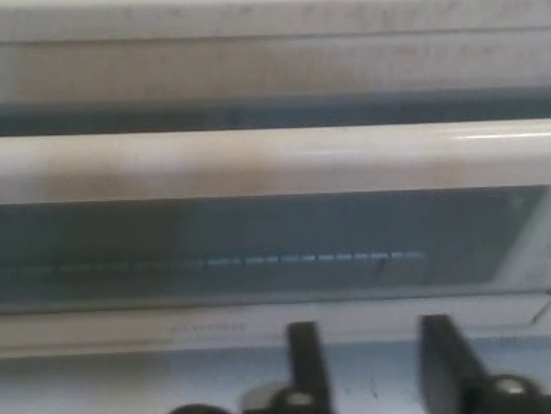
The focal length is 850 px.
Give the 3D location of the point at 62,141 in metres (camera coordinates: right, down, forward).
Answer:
(-0.067, -0.021, 0.266)

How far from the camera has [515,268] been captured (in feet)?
1.54

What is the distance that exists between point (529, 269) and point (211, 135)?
0.854 ft

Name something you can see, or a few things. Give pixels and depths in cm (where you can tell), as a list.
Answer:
- closed glass door (191, 254)
- handle bar (219, 157): 26.8 cm

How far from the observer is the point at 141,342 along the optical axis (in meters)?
0.51

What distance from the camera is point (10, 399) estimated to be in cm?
52.0

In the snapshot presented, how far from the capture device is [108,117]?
0.32 meters

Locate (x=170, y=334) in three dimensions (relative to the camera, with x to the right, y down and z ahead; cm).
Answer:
(-6.2, 7.6, 49.9)

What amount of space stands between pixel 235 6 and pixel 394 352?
0.33 meters

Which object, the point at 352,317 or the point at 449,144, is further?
the point at 352,317

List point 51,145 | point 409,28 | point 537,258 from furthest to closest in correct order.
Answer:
point 537,258 → point 409,28 → point 51,145

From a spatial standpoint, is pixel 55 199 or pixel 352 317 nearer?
pixel 55 199

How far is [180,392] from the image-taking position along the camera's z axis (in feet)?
1.74

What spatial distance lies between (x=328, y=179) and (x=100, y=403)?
0.31 meters

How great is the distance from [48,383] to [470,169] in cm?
34.4

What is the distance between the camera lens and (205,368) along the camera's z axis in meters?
0.54

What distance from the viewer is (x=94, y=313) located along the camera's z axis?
0.48 metres

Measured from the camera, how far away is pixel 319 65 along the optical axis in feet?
1.01
